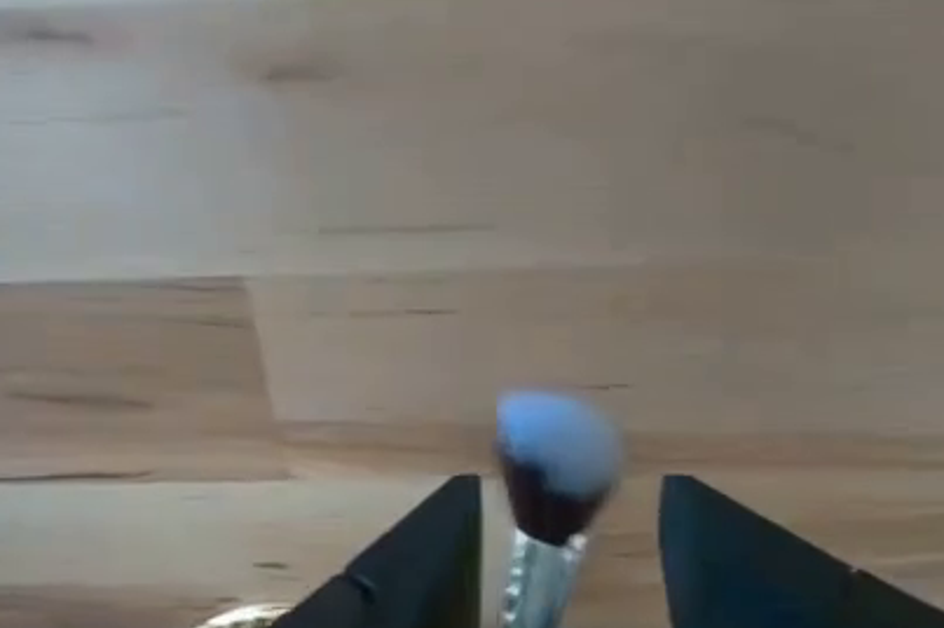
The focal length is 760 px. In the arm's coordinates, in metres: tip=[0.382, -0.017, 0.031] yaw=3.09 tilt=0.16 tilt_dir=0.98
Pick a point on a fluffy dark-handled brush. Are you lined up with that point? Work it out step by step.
Fluffy dark-handled brush: at (556, 434)
Going straight down, the gripper lands at: (587, 386)
Gap right in the image ≈ -0.005 m
Gap up in the image ≈ -0.010 m
Image right, in the arm's axes = (cos(yaw), sin(yaw)) = (cos(3.09), sin(3.09)) = (-0.999, 0.052)
Image up, in the arm's axes = (-sin(yaw), cos(yaw)) = (-0.052, -0.999)
Move = gap right × image right + gap up × image up = -0.005 × (-0.999, 0.052) + (-0.010) × (-0.052, -0.999) = (0.006, 0.010) m
Target = tip + move = (0.382, -0.017) + (0.006, 0.010) = (0.388, -0.007) m
Distance to move = √(0.006² + 0.010²) = 0.012 m
Lined up (within 0.02 m)? 0.012 < 0.02, so yes
